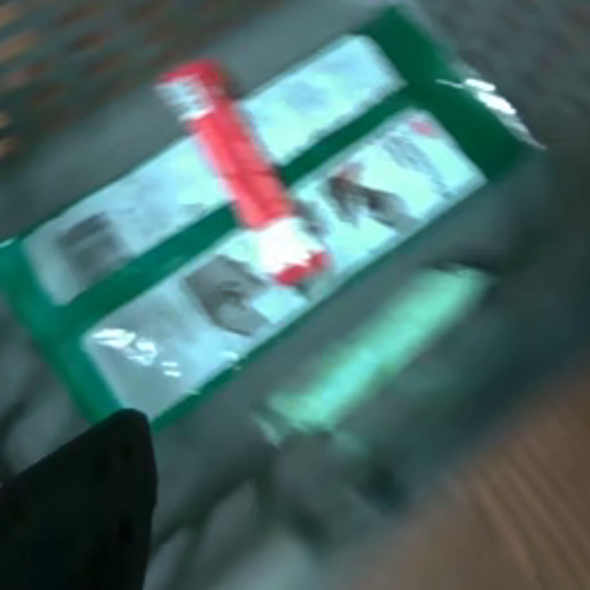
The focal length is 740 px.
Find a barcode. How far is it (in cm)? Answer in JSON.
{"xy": [94, 250], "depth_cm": 41.6}
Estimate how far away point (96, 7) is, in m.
0.378
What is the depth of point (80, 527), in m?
0.077
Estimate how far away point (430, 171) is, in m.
0.458
